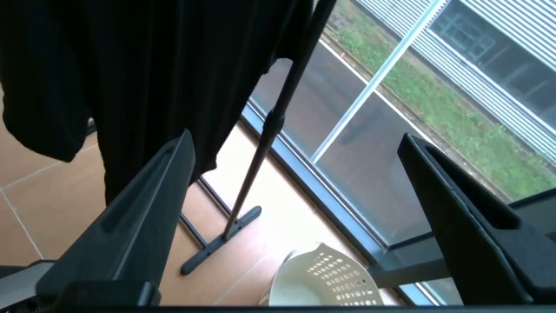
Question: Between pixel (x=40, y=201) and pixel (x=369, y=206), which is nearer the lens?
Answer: Pixel (x=40, y=201)

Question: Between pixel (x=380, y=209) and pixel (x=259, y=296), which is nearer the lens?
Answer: Pixel (x=259, y=296)

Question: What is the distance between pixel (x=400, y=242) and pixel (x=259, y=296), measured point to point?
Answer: About 0.664 m

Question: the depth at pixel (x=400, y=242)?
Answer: About 1.256 m

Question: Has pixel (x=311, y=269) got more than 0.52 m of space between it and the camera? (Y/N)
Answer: Y

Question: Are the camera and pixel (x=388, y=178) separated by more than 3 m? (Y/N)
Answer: N

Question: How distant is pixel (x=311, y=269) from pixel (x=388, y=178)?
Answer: About 0.495 m

